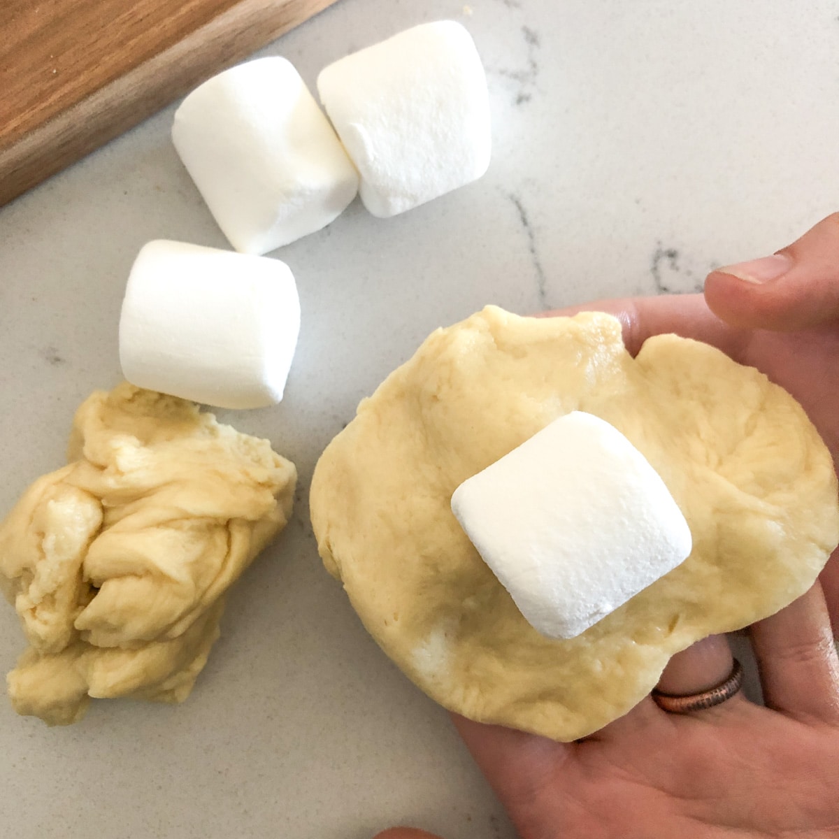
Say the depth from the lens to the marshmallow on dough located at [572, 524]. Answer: approximately 0.168 metres
